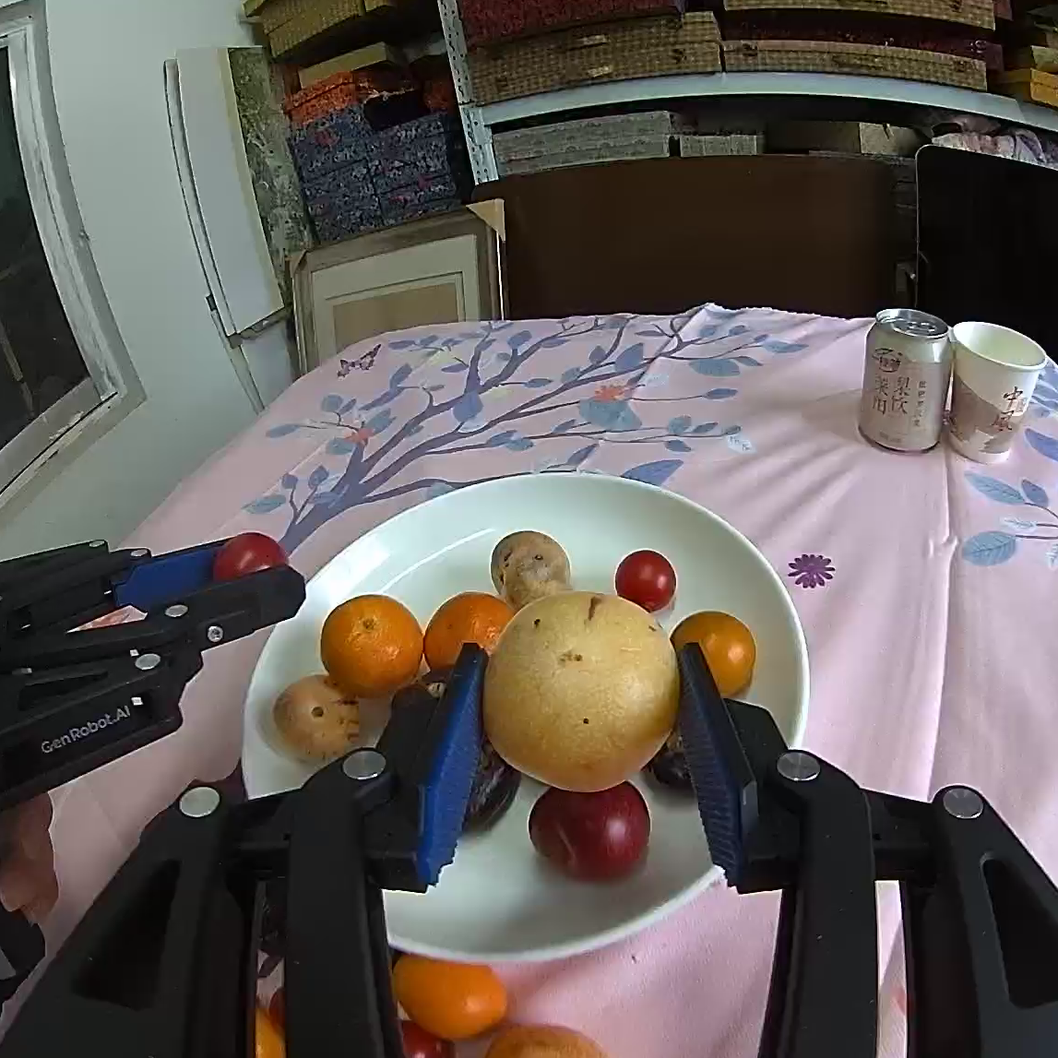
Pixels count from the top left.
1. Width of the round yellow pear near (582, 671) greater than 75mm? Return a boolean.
False
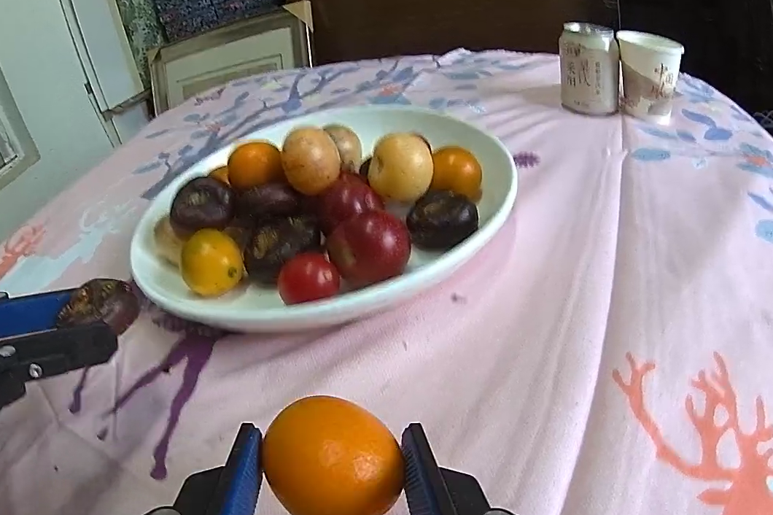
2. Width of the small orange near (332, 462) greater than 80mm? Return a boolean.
False
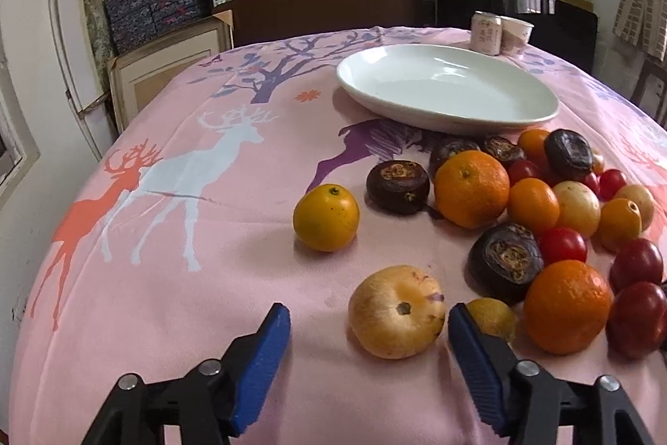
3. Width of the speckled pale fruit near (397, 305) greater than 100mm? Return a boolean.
False
